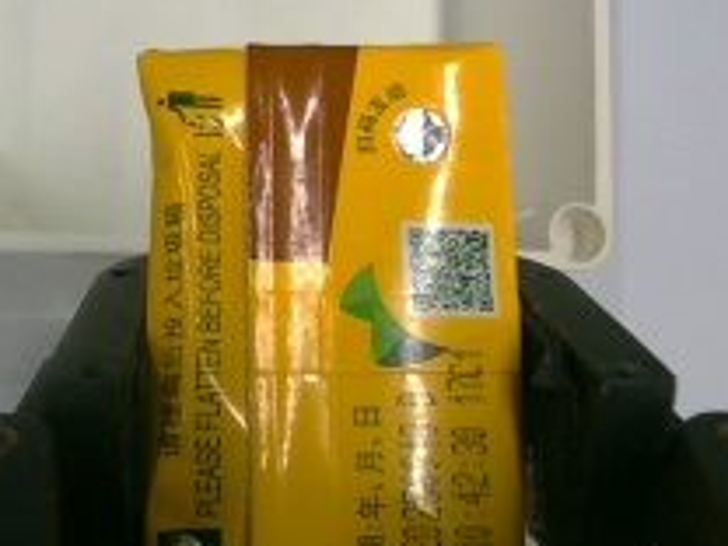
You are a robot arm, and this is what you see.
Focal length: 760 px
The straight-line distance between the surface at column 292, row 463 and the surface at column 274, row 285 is 0.019 meters.
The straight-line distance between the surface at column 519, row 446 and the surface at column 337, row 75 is 0.046 meters.
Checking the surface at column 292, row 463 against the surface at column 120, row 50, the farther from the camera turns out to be the surface at column 120, row 50.
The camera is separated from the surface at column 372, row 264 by 0.084 meters.
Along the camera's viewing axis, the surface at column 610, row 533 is 0.078 meters out.
